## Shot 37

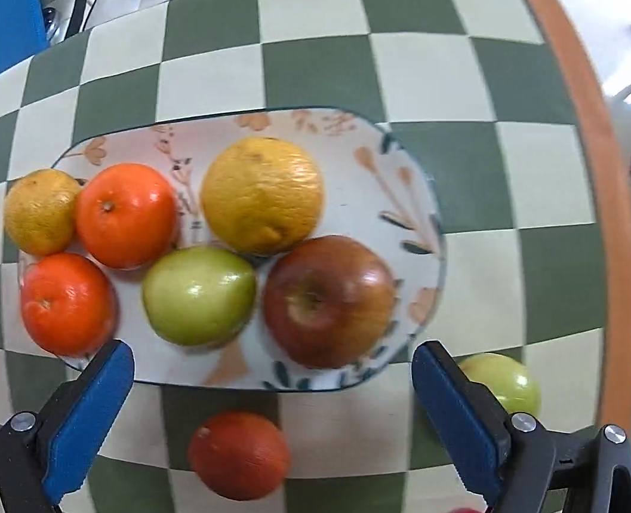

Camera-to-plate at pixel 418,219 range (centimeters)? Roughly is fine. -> Depth: 19cm.
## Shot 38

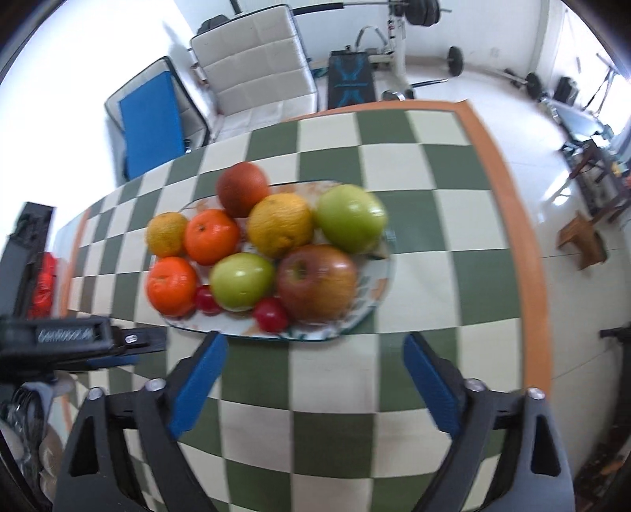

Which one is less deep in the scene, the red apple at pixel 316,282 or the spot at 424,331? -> The red apple at pixel 316,282 is closer.
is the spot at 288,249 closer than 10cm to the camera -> No.
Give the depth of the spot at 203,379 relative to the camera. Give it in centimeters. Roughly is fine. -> Approximately 9cm.
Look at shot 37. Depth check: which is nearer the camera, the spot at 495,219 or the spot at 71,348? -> Looks like the spot at 71,348.
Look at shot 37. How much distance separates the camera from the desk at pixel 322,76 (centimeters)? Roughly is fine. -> It's 23cm away.
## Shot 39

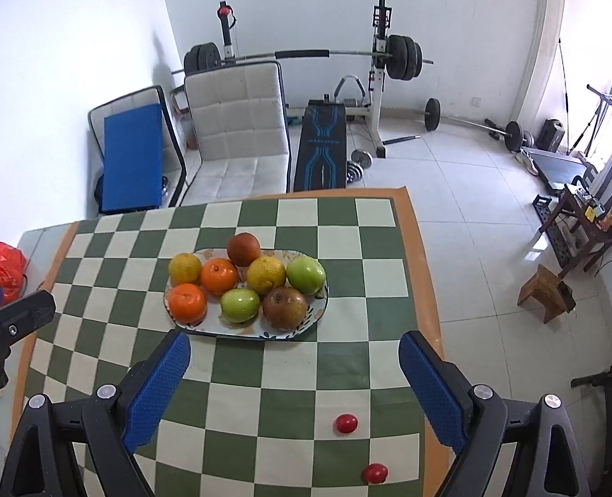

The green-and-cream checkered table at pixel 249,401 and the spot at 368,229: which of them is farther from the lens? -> That's the spot at 368,229.
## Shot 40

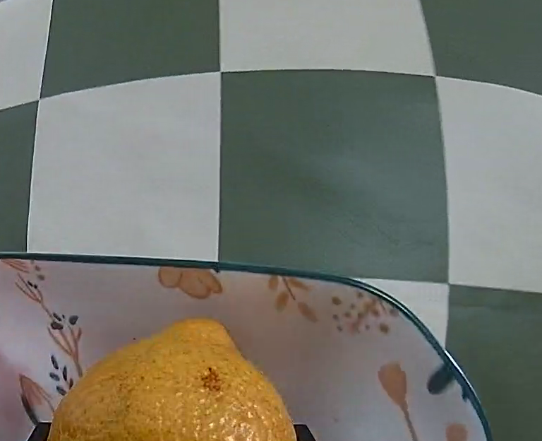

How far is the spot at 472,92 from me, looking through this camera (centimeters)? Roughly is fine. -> 15cm from the camera.
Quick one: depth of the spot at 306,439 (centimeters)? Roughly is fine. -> I'd say 10cm.
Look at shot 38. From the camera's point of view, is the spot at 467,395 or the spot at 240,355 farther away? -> It's the spot at 240,355.
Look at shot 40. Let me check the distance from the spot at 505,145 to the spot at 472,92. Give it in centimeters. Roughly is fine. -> 2cm
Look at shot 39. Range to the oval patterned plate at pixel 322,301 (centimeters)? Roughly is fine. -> 41cm or so.
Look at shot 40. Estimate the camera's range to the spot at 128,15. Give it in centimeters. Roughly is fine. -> Approximately 16cm.
